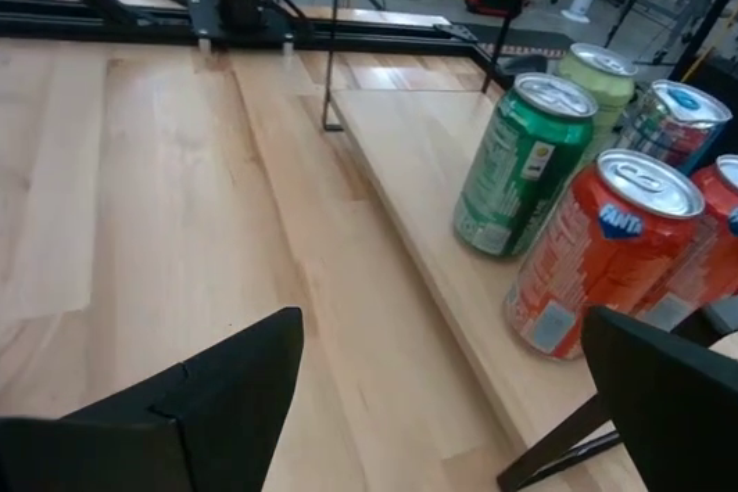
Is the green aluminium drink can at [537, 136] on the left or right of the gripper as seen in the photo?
right
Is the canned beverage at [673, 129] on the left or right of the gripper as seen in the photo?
right
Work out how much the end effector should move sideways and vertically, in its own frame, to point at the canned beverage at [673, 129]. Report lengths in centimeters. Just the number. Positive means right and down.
[16.0, -2.5]
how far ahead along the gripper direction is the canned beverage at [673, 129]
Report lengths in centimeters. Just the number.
19.9
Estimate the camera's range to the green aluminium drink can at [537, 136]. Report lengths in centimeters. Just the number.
27.0
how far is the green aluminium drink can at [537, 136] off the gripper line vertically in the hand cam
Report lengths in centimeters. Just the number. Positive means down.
-2.3
